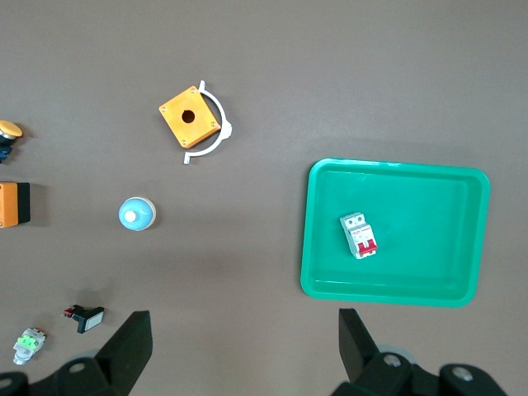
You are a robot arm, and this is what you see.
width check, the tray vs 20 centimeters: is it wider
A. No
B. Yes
B. Yes
